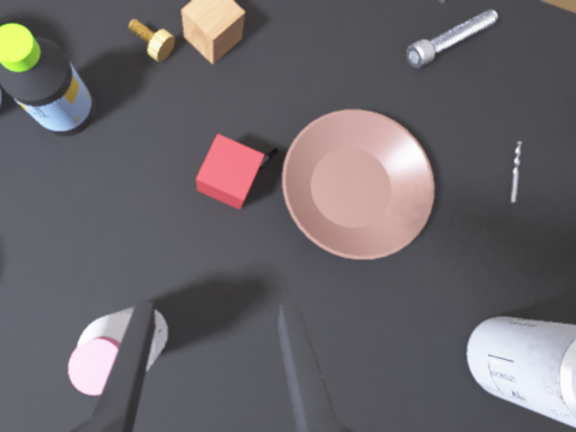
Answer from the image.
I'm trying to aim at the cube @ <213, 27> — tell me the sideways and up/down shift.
left 0.8 centimeters and up 8.2 centimeters

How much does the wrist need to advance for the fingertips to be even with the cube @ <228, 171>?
approx. 23.3 centimeters

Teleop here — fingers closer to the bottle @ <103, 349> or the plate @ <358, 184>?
the bottle

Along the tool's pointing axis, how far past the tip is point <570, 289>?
approx. 22.0 centimeters

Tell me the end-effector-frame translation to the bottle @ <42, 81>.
left 13.9 centimeters, up 4.4 centimeters and forward 22.7 centimeters

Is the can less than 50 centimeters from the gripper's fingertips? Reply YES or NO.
YES

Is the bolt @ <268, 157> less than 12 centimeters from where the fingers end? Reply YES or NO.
NO

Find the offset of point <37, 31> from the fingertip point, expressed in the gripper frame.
left 19.1 centimeters, up 7.7 centimeters and forward 35.8 centimeters

